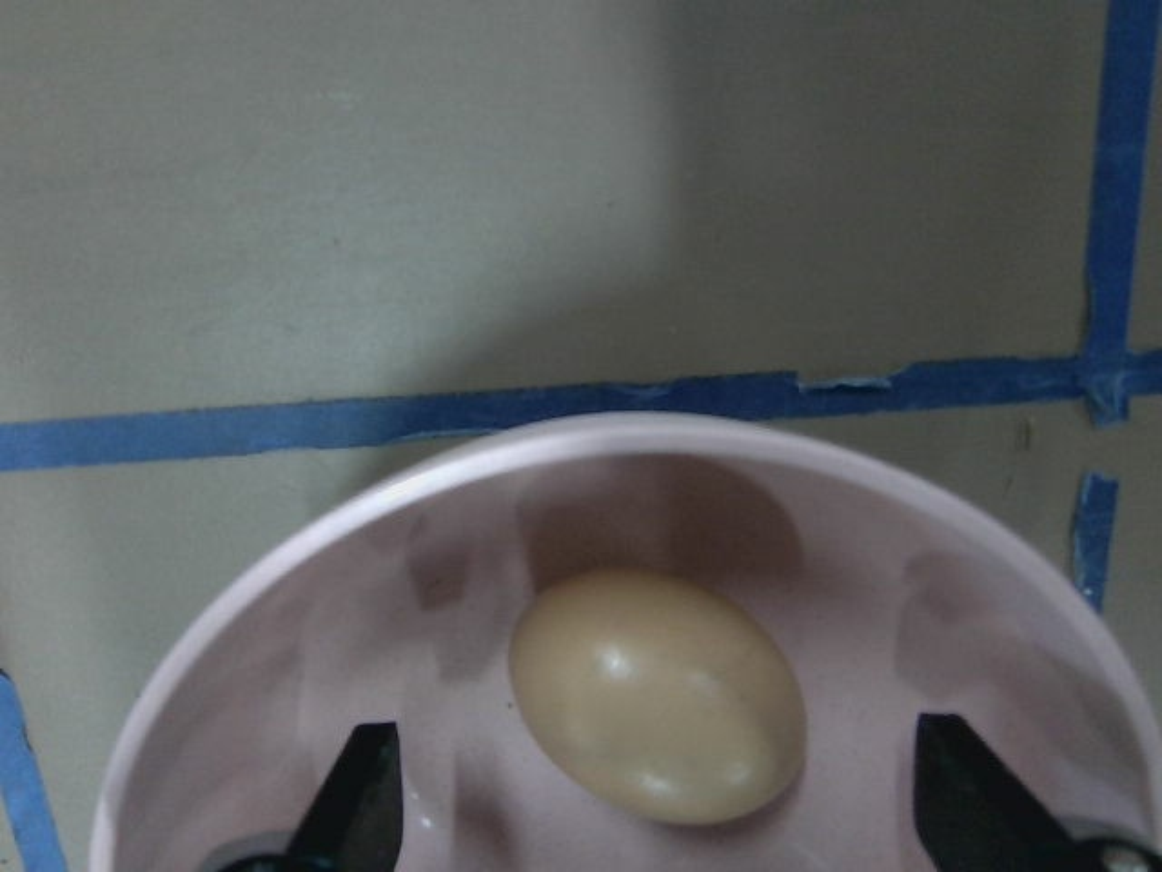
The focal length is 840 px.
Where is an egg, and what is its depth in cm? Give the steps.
Location: (658, 694)
Opposite edges: (514, 637), (804, 757)
Size in pixels = sqrt((804 - 514)^2 + (757 - 637)^2) = 314 px
Physical size: about 5.7 cm
Distance = focal length * physical size / size in pixels = 840 * 5.7 / 314 = 15.2 cm
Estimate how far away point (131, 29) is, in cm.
14.8
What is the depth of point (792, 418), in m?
0.170
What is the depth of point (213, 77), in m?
0.151
